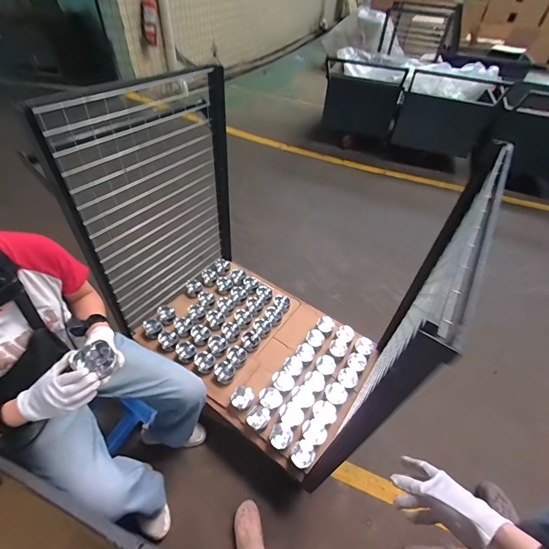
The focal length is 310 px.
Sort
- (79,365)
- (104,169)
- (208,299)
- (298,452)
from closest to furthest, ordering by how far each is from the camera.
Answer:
(79,365) → (104,169) → (298,452) → (208,299)

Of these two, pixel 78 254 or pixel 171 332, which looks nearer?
pixel 78 254

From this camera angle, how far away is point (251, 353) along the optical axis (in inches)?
54.62

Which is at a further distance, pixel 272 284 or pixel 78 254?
pixel 272 284

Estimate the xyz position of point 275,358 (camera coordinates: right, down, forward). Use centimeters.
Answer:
(0.6, 38.0, 141.4)

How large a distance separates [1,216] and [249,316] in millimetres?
977

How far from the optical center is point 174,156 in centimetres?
119.9

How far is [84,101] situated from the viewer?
85.0 cm

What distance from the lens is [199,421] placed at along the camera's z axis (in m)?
1.314

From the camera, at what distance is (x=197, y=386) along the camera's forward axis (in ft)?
3.455

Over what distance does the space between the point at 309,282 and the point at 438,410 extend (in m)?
0.969

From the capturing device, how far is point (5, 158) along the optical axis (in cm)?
89.8

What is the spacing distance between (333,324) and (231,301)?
51.1cm

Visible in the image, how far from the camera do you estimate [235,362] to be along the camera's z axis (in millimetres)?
1344

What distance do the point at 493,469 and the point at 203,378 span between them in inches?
53.70

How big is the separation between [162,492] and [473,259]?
3.960 ft

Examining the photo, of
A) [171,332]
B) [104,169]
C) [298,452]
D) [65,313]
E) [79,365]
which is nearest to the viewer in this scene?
[79,365]

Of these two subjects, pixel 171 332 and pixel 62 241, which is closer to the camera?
pixel 62 241

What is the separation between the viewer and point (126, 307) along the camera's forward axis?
1317 mm

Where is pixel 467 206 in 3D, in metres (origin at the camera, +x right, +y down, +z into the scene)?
(0.508, -0.180, 0.825)

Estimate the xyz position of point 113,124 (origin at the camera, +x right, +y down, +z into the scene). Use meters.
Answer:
(-0.482, -0.450, 0.941)

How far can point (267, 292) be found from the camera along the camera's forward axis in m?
1.616

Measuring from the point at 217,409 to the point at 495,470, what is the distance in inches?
50.56
